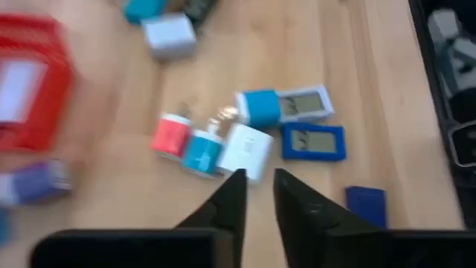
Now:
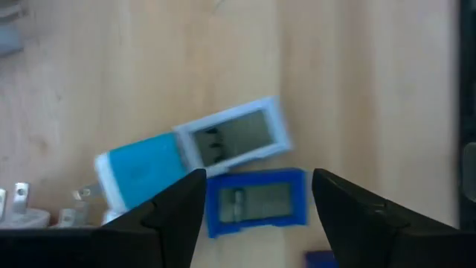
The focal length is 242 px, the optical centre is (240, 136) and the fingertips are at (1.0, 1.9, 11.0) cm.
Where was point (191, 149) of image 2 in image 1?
[280, 105]
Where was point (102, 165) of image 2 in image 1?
[239, 98]
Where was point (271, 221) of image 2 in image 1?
[323, 153]
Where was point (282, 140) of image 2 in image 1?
[329, 108]
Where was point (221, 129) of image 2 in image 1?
[294, 99]
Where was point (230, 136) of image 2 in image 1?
[300, 103]
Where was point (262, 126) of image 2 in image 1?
[317, 100]
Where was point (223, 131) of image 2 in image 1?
[296, 101]
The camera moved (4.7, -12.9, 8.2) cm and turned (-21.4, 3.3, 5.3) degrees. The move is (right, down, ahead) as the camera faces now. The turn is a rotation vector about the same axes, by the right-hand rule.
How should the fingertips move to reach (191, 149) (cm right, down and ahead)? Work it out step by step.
Same point in image 1: (280, 105)
Lens distortion: small
Corrected for the turn = (280, 105) rotated by (21.4, -3.3, -5.3) degrees = (262, 1)
Disparity in y = 1 - 149 = -148 px
Pixels from centre = 1 - 136 = -135 px
Depth = (focal length · move down - pixels from centre · move ahead) / disparity = (242 · (-12.9) - (-135) · 8.2) / (-148) = (-3121.8 - (-1107)) / (-148) = -2014.8 / (-148) = 13.6 cm
Right of the camera = (x - centre x) · depth / focal length = (191 - 240) · 13.6 / 242 = -2.8 cm
Down from the camera = (y - centre y) · depth / focal length = (149 - 136) · 13.6 / 242 = 0.7 cm
Offset = (right, down, depth) - fingertips = (-2.8, 0.7, 13.6) - (1.0, 1.9, 11.0) = (-3.8, -1.2, 2.6) cm
Between the fingers? no
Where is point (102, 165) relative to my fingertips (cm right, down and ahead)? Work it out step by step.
Same point in image 1: (239, 98)
Lens distortion: small
Corrected for the turn = (239, 98) rotated by (21.4, -3.3, -5.3) degrees = (215, -5)
Disparity in y = -5 - 165 = -170 px
Pixels from centre = -5 - 136 = -141 px
Depth = (focal length · move down - pixels from centre · move ahead) / disparity = (242 · (-12.9) - (-141) · 8.2) / (-170) = (-3121.8 - (-1156.2)) / (-170) = -1965.6 / (-170) = 11.6 cm
Right of the camera = (x - centre x) · depth / focal length = (102 - 240) · 11.6 / 242 = -6.6 cm
Down from the camera = (y - centre y) · depth / focal length = (165 - 136) · 11.6 / 242 = 1.4 cm
Offset = (right, down, depth) - fingertips = (-6.6, 1.4, 11.6) - (1.0, 1.9, 11.0) = (-7.6, -0.5, 0.6) cm
Between the fingers? no
